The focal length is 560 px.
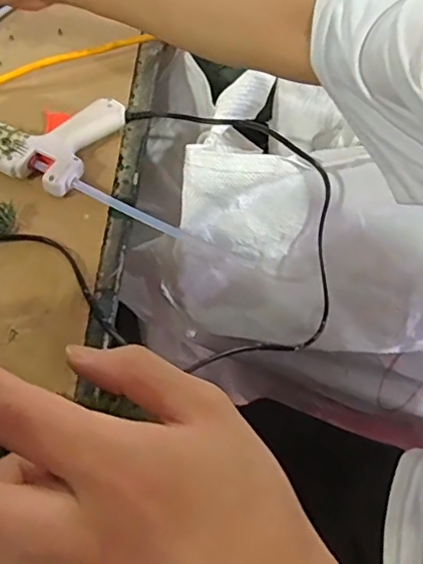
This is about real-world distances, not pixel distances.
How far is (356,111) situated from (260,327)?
27.7 centimetres

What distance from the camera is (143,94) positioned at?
21.65 inches

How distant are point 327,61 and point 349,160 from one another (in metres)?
0.111

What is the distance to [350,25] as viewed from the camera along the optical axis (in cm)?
32.4

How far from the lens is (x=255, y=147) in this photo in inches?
22.37

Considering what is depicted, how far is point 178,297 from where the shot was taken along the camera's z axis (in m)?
0.567

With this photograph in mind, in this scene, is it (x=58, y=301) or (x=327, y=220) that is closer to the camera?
(x=58, y=301)

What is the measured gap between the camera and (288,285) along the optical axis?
539mm

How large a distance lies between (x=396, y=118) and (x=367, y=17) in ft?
0.209

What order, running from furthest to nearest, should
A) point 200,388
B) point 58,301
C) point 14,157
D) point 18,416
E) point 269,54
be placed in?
1. point 14,157
2. point 58,301
3. point 269,54
4. point 200,388
5. point 18,416

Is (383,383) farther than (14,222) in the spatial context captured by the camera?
Yes

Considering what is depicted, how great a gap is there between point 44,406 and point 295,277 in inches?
14.54

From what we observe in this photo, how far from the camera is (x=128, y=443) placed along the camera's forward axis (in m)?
0.194

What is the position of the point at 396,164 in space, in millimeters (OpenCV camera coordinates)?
(128, -82, 387)

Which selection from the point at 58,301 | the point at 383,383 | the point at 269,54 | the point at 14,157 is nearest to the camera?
the point at 269,54

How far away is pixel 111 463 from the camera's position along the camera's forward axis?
189 mm

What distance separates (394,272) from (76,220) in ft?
0.906

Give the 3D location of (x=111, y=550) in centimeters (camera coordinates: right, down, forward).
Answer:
(-3.1, 8.2, 19.0)

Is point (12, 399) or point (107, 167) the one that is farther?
point (107, 167)

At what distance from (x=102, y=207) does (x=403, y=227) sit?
252 millimetres

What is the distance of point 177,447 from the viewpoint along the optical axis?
20.3 centimetres

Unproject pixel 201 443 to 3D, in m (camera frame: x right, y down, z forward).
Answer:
(-0.004, 0.056, 0.210)

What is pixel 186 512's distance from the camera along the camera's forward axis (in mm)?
197
